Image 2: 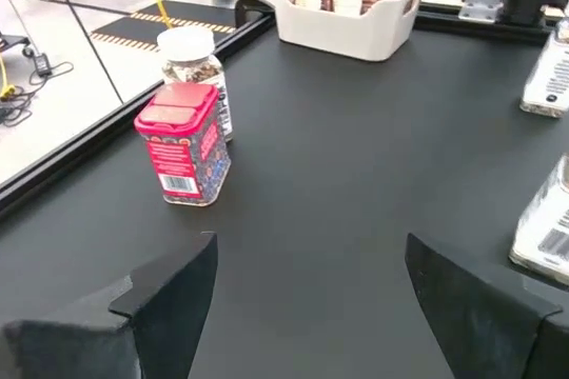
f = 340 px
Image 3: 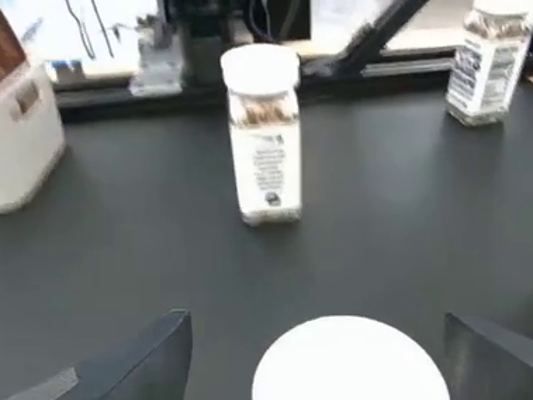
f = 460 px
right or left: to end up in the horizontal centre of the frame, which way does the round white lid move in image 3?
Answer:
Left
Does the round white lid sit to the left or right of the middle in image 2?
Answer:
Left
